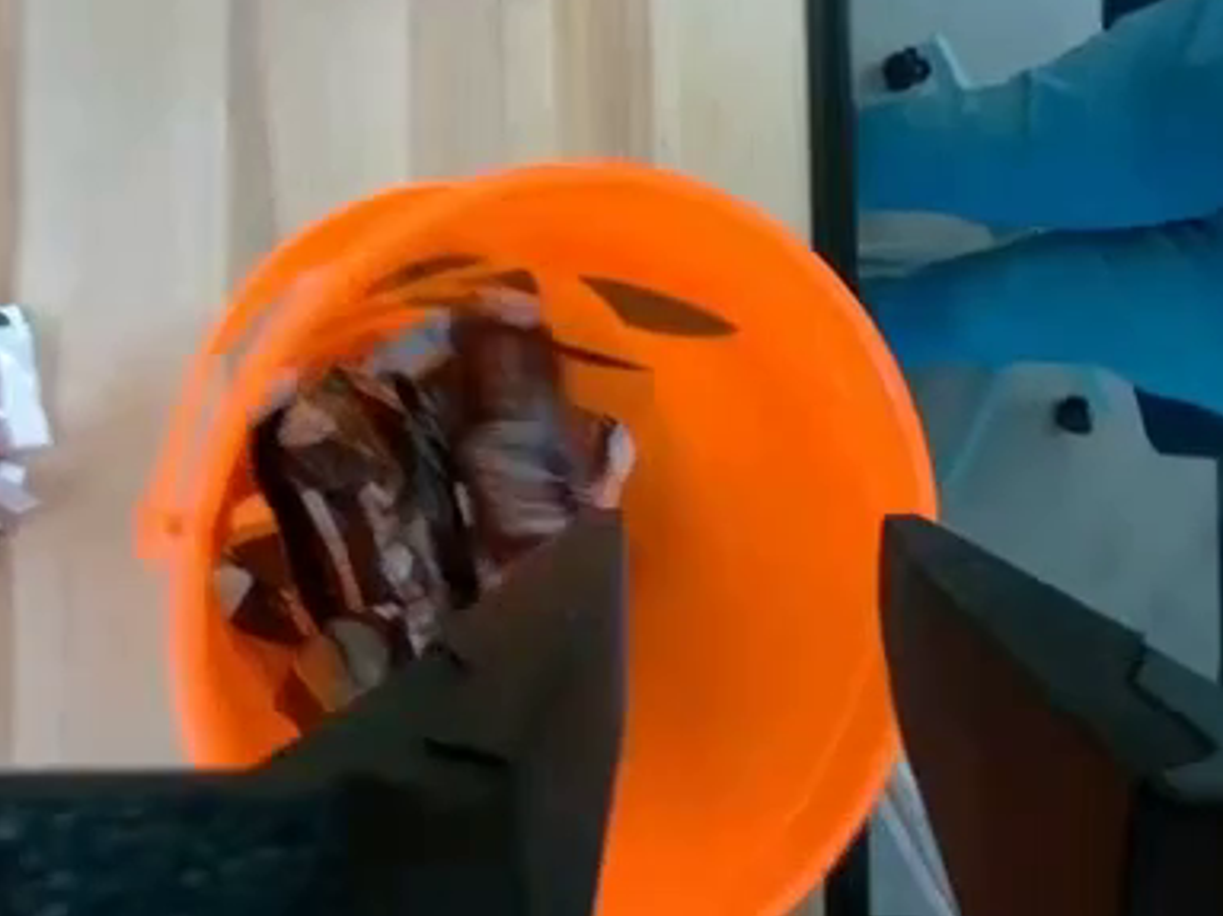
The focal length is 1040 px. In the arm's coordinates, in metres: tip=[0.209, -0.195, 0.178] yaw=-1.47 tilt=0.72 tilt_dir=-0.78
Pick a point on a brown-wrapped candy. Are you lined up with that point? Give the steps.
Brown-wrapped candy: pixel (400, 480)
Where the gripper would land if lowered straight down: (365, 511)
Gap right in the picture ≈ 0.009 m
Gap up in the picture ≈ 0.006 m
Picture right, in the arm's axes = (cos(yaw), sin(yaw)) = (cos(-1.47), sin(-1.47)) = (0.101, -0.995)
Picture up, in the arm's axes = (-sin(yaw), cos(yaw)) = (0.995, 0.101)
Move = gap right × picture right + gap up × picture up = 0.009 × (0.101, -0.995) + 0.006 × (0.995, 0.101) = (0.007, -0.008) m
New position = tip + move = (0.209, -0.195) + (0.007, -0.008) = (0.216, -0.203) m
Length of the move = √(0.007² + (-0.008)²) = 0.011 m
Lined up (within 0.02 m)? 0.011 < 0.02, so yes
